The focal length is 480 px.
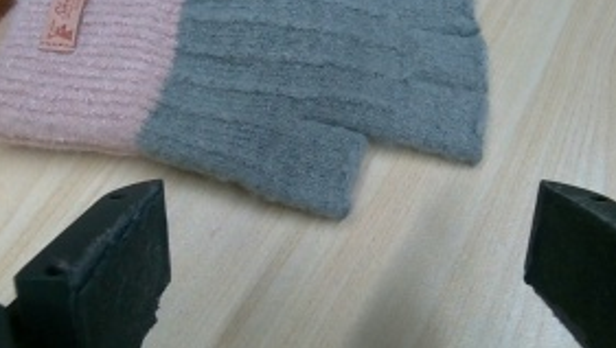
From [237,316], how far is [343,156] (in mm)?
55

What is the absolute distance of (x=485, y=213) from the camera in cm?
14.3

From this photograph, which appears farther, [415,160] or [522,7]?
[522,7]

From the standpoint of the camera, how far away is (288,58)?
0.155 m

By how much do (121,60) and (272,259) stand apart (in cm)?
7.7

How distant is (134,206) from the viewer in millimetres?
81

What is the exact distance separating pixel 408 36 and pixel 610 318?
11.4 cm

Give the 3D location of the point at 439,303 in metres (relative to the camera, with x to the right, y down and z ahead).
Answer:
(0.036, 0.036, 0.131)

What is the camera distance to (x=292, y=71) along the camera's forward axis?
15.4 centimetres

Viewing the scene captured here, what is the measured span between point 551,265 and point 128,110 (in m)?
0.118

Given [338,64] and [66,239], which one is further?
[338,64]

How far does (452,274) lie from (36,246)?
0.120 meters

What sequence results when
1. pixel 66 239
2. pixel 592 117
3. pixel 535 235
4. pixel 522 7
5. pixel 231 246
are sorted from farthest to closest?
pixel 522 7 > pixel 592 117 > pixel 231 246 > pixel 535 235 > pixel 66 239

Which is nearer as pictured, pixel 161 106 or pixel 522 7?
pixel 161 106

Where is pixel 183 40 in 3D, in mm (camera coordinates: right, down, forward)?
(-40, -43, 154)

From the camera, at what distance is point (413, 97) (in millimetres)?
154

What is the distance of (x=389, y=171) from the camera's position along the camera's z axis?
0.149 m

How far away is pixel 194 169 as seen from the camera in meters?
0.141

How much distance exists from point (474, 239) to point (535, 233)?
46 millimetres

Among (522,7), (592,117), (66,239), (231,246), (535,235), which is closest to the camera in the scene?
(66,239)

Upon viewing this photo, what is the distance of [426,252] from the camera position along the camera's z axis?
0.452 feet

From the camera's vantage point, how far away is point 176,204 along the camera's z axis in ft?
0.470

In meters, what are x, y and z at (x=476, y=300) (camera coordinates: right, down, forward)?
(0.047, 0.035, 0.132)
